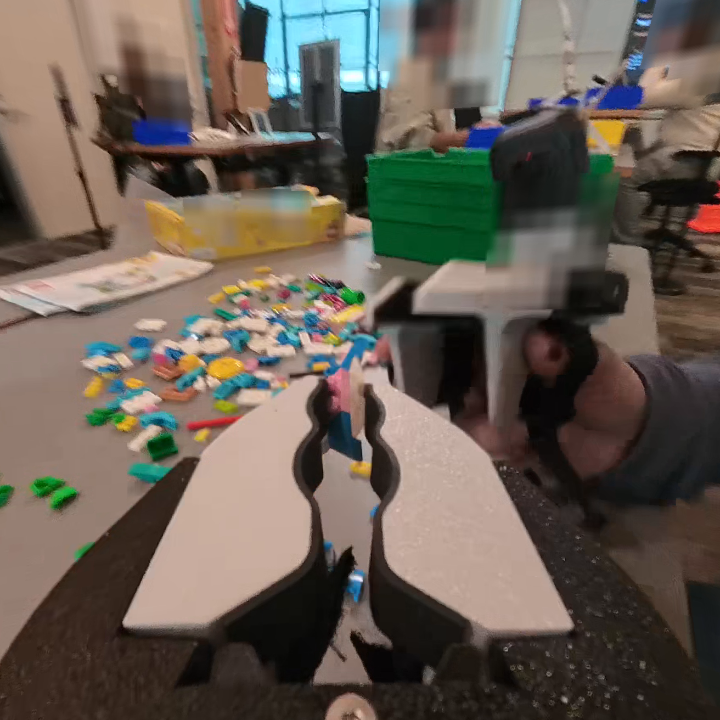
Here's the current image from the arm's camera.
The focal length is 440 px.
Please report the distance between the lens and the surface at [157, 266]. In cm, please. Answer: 62.1
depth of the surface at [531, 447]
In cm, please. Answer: 18.4
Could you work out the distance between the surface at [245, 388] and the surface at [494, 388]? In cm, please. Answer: 23.4
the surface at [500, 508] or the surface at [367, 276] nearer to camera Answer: surface at [500, 508]
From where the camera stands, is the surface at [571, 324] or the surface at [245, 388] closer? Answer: surface at [571, 324]
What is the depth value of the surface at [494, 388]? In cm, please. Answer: 16.0
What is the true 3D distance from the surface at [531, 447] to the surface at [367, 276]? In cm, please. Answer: 45.2
